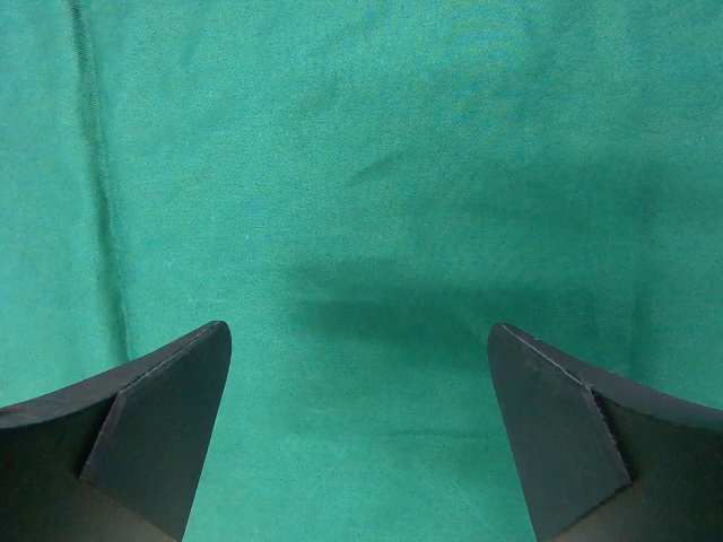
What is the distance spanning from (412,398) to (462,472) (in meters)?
0.040

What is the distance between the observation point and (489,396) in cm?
18.3

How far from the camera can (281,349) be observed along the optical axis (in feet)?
0.647

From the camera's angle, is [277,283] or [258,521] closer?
[277,283]

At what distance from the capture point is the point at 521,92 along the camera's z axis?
0.158 meters

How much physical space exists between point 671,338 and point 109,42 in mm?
253

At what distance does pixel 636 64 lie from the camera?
149mm

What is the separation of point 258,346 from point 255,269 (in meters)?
0.035

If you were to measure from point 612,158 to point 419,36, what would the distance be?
0.268ft

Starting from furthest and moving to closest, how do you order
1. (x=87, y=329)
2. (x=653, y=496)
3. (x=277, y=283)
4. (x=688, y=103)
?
(x=87, y=329) → (x=277, y=283) → (x=688, y=103) → (x=653, y=496)

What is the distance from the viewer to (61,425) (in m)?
0.068

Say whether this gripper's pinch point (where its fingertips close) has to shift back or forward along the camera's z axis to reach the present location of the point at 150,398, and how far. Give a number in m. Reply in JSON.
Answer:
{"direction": "back", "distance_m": 0.054}

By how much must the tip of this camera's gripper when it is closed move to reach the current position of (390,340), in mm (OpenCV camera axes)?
(16, 11, 37)

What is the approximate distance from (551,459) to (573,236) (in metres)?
0.094

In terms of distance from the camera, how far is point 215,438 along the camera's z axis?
21.4 centimetres

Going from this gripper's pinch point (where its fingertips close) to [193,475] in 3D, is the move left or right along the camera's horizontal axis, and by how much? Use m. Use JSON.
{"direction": "left", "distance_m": 0.041}

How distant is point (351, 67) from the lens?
0.167 m

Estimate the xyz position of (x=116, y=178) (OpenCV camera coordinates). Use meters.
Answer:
(-0.108, -0.040, 0.196)

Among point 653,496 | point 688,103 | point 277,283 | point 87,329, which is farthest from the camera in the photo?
point 87,329

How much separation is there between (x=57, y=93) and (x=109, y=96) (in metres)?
0.025

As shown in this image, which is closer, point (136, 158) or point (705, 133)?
point (705, 133)

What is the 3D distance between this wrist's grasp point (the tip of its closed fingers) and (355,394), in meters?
0.058

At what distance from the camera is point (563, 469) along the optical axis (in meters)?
0.092

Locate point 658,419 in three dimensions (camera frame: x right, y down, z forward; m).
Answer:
(0.044, 0.022, 0.065)

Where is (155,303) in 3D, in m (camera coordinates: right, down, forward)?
(-0.094, 0.016, 0.205)

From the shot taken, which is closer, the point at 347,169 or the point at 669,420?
the point at 669,420

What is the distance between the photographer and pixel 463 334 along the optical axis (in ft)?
0.590
